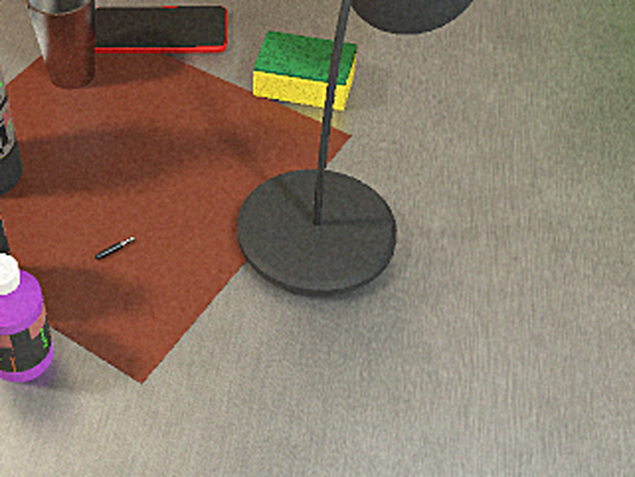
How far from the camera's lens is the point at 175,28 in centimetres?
113.1

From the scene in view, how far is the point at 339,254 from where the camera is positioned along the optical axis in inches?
36.64

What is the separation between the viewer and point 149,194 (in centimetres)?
98.5

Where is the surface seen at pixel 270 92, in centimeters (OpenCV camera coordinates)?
(-4.7, -14.9, 107.0)

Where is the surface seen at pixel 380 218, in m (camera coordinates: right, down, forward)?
(0.055, -0.018, 0.959)

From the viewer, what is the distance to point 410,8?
0.847 meters

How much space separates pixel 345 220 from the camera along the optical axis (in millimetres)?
955

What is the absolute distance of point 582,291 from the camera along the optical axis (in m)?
0.946

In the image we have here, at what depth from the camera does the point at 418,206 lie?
39.23 inches

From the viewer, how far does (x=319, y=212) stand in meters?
0.937

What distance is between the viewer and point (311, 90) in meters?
1.056

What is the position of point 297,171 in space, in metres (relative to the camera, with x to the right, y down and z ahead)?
(-0.018, -0.063, 0.991)
